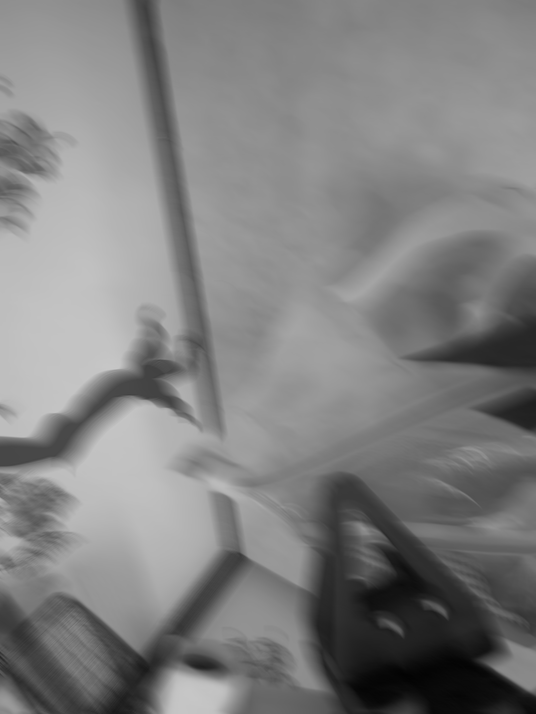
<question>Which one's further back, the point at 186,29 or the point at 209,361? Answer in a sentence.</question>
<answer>Depth comparison of the point at 186,29 and the point at 209,361: the farther is the point at 209,361.</answer>
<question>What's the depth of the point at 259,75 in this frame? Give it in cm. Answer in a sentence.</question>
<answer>The camera is separated from the point at 259,75 by 35.3 centimetres.</answer>
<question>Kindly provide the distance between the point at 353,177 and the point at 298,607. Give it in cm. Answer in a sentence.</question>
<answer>A straight line from the point at 353,177 to the point at 298,607 would be 87.4 centimetres long.</answer>
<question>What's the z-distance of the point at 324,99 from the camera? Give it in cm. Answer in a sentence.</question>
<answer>The camera depth at the point at 324,99 is 33.1 centimetres.</answer>
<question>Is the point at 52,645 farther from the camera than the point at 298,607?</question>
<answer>no</answer>
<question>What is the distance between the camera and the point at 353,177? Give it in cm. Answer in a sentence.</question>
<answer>The camera is separated from the point at 353,177 by 34.2 centimetres.</answer>
